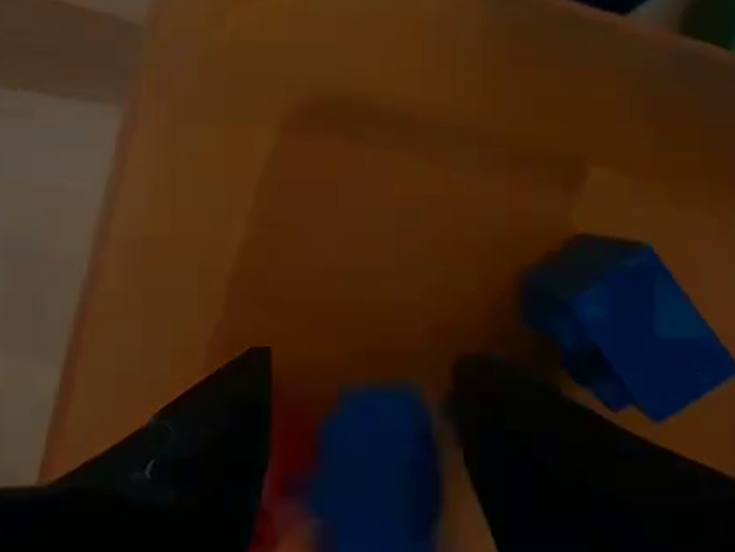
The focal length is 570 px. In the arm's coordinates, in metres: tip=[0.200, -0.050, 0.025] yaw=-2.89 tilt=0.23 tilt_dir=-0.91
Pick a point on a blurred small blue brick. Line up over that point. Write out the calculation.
Blurred small blue brick: at (375, 462)
Where the gripper would land: (369, 321)
Error right in the image ≈ 0.001 m
Error up in the image ≈ -0.017 m
Image right, in the arm's axes = (cos(yaw), sin(yaw)) = (cos(-2.89), sin(-2.89)) = (-0.969, -0.249)
Image up, in the arm's axes = (-sin(yaw), cos(yaw)) = (0.249, -0.969)
Move = error right × image right + error up × image up = 0.001 × (-0.969, -0.249) + (-0.017) × (0.249, -0.969) = (-0.005, 0.016) m
New position = tip + move = (0.200, -0.050) + (-0.005, 0.016) = (0.195, -0.034) m
Length of the move = √((-0.005)² + 0.016²) = 0.017 m
Lined up to begin with (within 0.02 m)? 0.017 < 0.02, so yes
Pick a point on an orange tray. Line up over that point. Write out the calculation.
Orange tray: at (204, 61)
Where the gripper would land: (369, 321)
Error right in the image ≈ -0.043 m
Error up in the image ≈ 0.066 m
Image right, in the arm's axes = (cos(yaw), sin(yaw)) = (cos(-2.89), sin(-2.89)) = (-0.969, -0.249)
Image up, in the arm's axes = (-sin(yaw), cos(yaw)) = (0.249, -0.969)
Move = error right × image right + error up × image up = -0.043 × (-0.969, -0.249) + 0.066 × (0.249, -0.969) = (0.058, -0.053) m
New position = tip + move = (0.200, -0.050) + (0.058, -0.053) = (0.258, -0.103) m
Length of the move = √(0.058² + (-0.053)²) = 0.079 m
Lined up to begin with (within 0.02 m)? 0.079 ≥ 0.02, so no
